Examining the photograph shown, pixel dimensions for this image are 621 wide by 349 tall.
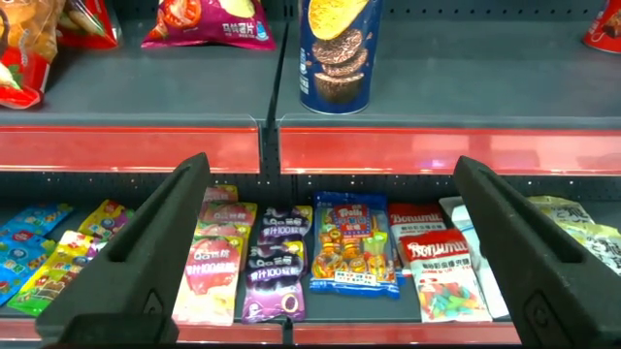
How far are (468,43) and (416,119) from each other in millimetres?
241

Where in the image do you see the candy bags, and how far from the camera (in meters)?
[354,241], 0.627 meters

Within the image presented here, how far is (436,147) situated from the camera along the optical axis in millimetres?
260

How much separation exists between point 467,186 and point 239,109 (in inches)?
8.41

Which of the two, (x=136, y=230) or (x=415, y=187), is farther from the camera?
(x=415, y=187)

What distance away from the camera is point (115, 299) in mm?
68

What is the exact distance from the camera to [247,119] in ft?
0.87

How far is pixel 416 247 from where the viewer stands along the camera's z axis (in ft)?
2.02

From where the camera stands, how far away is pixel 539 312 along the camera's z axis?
0.08 m

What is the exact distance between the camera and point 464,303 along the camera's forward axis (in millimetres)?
567

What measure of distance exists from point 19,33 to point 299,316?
1.690 feet

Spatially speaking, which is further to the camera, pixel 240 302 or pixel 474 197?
pixel 240 302

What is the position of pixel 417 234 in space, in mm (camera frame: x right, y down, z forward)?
(213, 109, 642)

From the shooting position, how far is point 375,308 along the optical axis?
561 mm

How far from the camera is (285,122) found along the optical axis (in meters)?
0.26

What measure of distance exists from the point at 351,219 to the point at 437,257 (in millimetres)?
178

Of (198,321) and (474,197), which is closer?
(474,197)

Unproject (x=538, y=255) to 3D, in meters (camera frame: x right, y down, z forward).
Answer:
(0.056, 0.019, 0.079)
